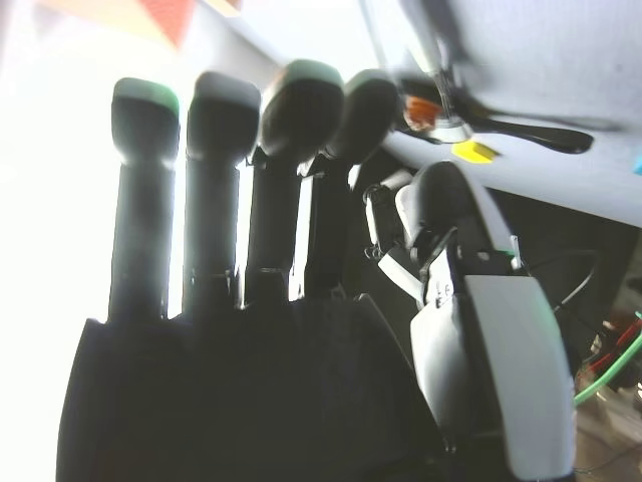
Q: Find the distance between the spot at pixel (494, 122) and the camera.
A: 38.4 cm
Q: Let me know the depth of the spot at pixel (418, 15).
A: 24.7 cm
